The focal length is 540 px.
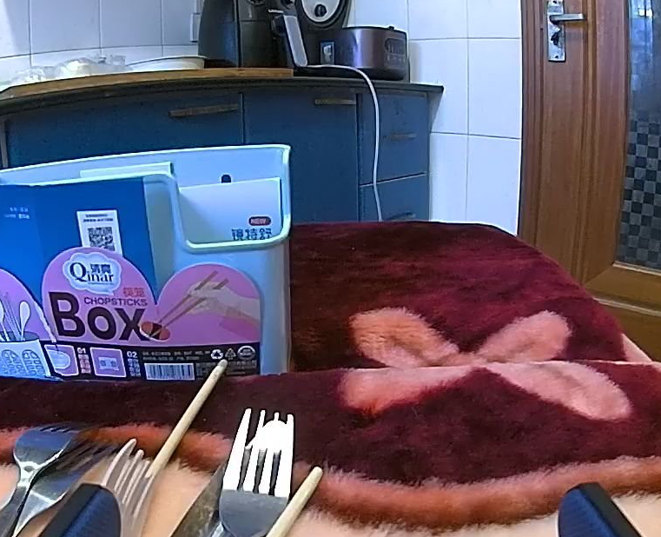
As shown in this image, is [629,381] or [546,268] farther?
[546,268]

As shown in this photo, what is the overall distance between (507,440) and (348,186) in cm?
112.3

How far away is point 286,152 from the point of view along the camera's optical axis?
0.887 feet

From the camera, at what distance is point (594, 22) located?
3.878 ft

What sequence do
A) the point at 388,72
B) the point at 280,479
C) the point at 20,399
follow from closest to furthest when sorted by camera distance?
the point at 280,479
the point at 20,399
the point at 388,72

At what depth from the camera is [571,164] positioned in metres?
1.334

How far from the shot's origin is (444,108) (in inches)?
60.84

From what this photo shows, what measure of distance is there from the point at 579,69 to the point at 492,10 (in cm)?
30.8

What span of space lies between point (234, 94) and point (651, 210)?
1.078 m

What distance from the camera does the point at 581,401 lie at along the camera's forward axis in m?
0.225

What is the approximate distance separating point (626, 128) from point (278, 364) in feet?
4.304

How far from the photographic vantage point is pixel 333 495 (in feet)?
0.577

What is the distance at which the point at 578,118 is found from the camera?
4.229 ft

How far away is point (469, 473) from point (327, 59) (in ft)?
4.640

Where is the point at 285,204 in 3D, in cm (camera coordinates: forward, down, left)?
(27.8, -3.4, 2.4)

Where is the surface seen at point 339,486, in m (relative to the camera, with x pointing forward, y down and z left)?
(0.180, 0.078, -0.003)

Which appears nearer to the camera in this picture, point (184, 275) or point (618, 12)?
point (184, 275)

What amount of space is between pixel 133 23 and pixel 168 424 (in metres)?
1.350

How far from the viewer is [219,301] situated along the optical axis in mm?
251

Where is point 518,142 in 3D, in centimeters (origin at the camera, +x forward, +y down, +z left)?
(143.7, -37.3, -53.5)

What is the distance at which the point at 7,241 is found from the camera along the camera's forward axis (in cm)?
23.2

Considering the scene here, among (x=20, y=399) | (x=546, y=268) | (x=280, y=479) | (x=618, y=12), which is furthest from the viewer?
(x=618, y=12)

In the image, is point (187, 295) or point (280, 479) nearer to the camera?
point (280, 479)
